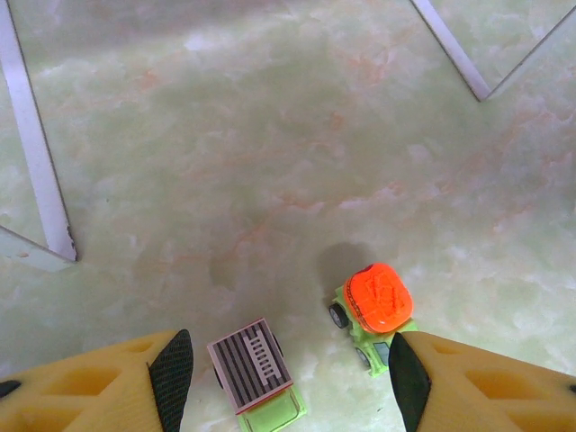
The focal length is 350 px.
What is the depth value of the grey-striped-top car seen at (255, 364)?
142 mm
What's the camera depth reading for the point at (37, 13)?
231 mm
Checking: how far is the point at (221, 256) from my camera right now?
191 mm
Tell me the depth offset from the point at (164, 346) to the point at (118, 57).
149 mm
